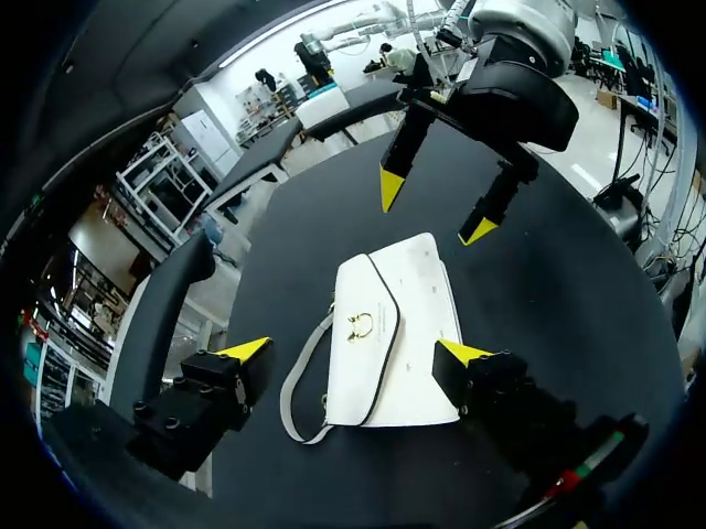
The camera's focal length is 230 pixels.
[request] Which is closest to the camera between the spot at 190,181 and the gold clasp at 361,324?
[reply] The gold clasp at 361,324
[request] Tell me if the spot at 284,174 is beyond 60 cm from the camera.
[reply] Yes
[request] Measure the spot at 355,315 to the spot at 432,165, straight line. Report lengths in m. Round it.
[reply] 0.38 m
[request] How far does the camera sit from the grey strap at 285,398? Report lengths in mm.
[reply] 268 mm
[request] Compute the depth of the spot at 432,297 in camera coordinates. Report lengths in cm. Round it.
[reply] 22 cm
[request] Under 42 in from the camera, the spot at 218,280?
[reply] No
